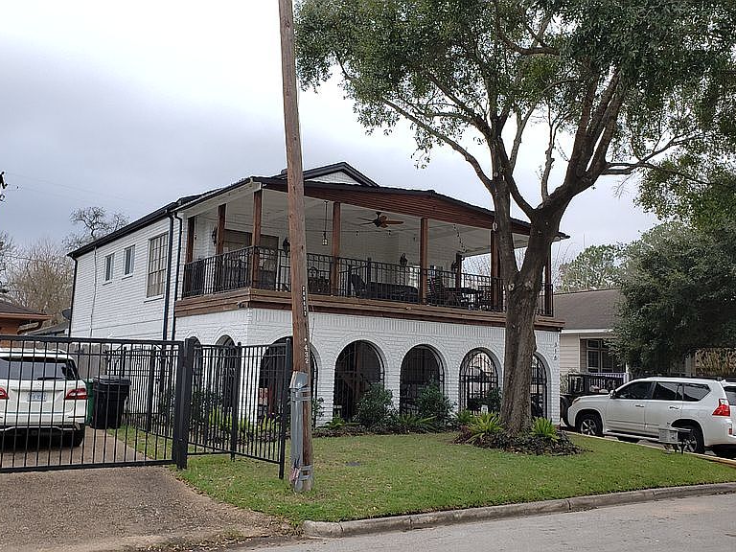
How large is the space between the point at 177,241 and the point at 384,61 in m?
8.63

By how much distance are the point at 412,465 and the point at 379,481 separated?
5.40ft

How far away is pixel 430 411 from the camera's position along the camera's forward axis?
18.3 metres

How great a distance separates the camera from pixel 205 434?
478 inches

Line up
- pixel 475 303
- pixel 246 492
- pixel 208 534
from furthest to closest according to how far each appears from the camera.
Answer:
pixel 475 303 → pixel 246 492 → pixel 208 534

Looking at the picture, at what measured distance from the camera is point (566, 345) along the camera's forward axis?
3282cm

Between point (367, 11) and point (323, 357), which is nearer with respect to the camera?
point (367, 11)

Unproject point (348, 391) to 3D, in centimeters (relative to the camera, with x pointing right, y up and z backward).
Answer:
(-51, -299, -1958)

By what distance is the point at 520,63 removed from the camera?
14.5 meters

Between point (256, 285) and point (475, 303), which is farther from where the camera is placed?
point (475, 303)

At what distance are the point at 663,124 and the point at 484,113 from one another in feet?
12.2

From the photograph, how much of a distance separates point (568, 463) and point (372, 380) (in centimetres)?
669

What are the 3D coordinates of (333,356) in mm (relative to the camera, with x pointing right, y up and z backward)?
(-807, -1870, -17447)

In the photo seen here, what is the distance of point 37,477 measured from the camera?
389 inches

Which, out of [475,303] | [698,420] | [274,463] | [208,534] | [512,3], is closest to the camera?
[208,534]

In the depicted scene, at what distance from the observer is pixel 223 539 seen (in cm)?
757

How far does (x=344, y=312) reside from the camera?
58.2 ft

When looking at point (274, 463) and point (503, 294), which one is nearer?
point (274, 463)

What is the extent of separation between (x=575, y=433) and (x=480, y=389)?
2782mm

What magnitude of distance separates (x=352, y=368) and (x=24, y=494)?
1182cm

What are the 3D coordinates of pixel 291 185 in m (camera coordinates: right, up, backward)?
(-0.99, 1.18, -9.82)

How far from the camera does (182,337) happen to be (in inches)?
747

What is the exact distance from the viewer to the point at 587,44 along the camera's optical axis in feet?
36.2
